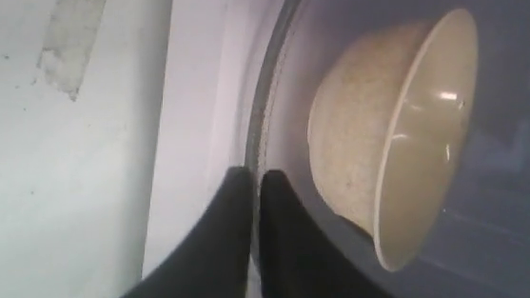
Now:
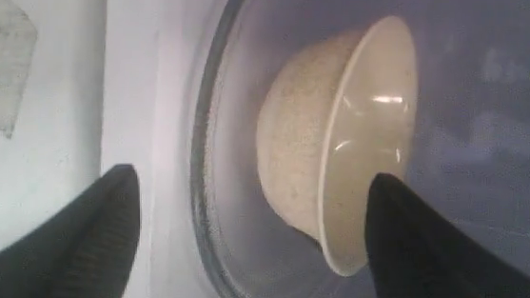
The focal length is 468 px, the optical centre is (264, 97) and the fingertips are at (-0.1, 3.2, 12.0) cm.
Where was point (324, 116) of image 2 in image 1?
[388, 107]
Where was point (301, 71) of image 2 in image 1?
[364, 58]
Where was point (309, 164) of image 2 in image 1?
[368, 155]
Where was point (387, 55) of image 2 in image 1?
[450, 49]
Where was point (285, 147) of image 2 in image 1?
[342, 135]
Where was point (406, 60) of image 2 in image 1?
[467, 56]
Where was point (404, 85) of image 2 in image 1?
[462, 81]
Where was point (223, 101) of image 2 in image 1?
[281, 83]
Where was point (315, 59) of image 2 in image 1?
[379, 47]
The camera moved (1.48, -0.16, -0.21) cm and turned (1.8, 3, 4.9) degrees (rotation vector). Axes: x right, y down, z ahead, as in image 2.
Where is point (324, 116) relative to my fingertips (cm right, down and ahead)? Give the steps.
In image 1: (388, 107)
Lens distortion: small
Corrected for the turn = (388, 107) rotated by (-1.8, -3, -4.9) degrees = (363, 112)
Parallax in x = 363 - 324 = 39 px
Pixels from centre = 363 - 264 = 99 px
Depth = (focal length · move right - pixels from centre · move ahead) / parallax = (468 · 1.48 - 99 · (-0.21)) / 39 = (692.64 - (-20.79)) / 39 = 713.43 / 39 = 18.3 cm
Right of the camera = (x - centre x) · depth / focal length = (324 - 264) · 18.3 / 468 = 2.3 cm
Down from the camera = (y - centre y) · depth / focal length = (116 - 97) · 18.3 / 468 = 0.7 cm
Offset = (right, down, depth) - fingertips = (2.3, 0.7, 18.3) - (-0.1, 3.2, 12.0) = (2.4, -2.5, 6.3) cm
If I closed now, would that point be between the fingertips? no
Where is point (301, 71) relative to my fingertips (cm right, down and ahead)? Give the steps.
In image 1: (364, 58)
Lens distortion: small
Corrected for the turn = (364, 58) rotated by (-1.8, -3, -4.9) degrees = (335, 66)
Parallax in x = 335 - 301 = 34 px
Pixels from centre = 335 - 264 = 71 px
Depth = (focal length · move right - pixels from centre · move ahead) / parallax = (468 · 1.48 - 71 · (-0.21)) / 34 = (692.64 - (-14.91)) / 34 = 707.55 / 34 = 20.8 cm
Right of the camera = (x - centre x) · depth / focal length = (301 - 264) · 20.8 / 468 = 1.6 cm
Down from the camera = (y - centre y) · depth / focal length = (71 - 97) · 20.8 / 468 = -1.2 cm
Offset = (right, down, depth) - fingertips = (1.6, -1.2, 20.8) - (-0.1, 3.2, 12.0) = (1.7, -4.4, 8.8) cm
If I closed now, would that point be between the fingertips? no
